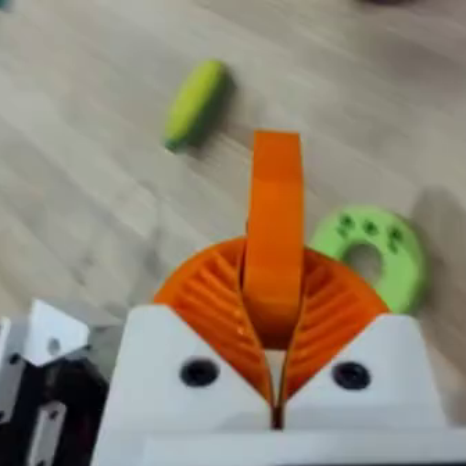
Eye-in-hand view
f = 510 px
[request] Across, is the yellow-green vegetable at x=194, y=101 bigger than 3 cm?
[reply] Yes
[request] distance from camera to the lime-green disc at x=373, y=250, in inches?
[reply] 15.5 in
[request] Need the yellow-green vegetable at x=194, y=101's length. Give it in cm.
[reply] 8.8 cm
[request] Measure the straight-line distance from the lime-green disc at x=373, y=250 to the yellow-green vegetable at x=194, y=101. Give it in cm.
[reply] 21.0 cm
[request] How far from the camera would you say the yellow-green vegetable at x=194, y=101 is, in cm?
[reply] 46.1 cm
